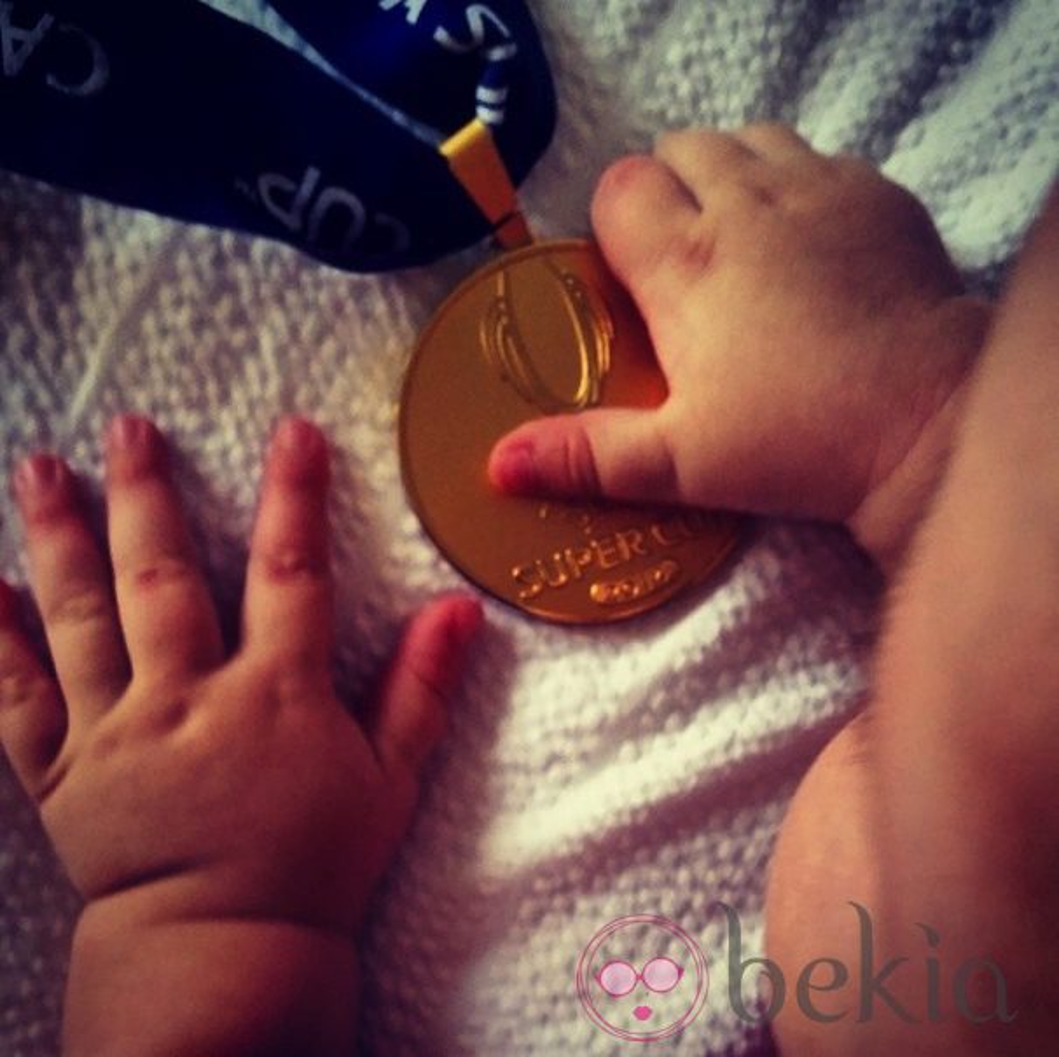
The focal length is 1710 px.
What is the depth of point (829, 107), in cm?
28.2
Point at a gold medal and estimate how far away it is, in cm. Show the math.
Position in the image: (512, 383)
Edge pixels: (491, 212), (596, 621)
Apparent span = √((596 - 491)² + (621 - 212)²) = 422 px
Real span ≈ 6.5 cm
Distance = focal length · real span / apparent span = 1710 · 6.5 / 422 = 26.3 cm
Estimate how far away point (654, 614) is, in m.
0.267
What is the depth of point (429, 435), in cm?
26.1
